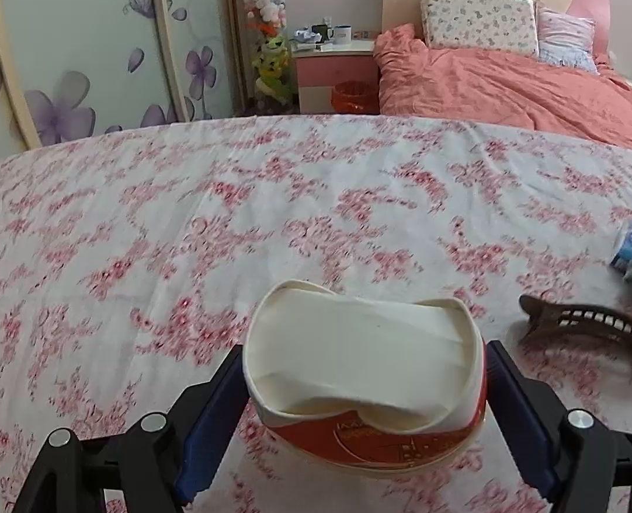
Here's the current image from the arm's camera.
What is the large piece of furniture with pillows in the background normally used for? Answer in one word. Sleeping
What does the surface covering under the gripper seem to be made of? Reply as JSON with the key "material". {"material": "fabric"}
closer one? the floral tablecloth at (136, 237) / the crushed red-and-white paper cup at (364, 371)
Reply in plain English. The crushed red-and-white paper cup, by the look of it.
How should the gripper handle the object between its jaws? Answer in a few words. Grip gently; it crushes easily.
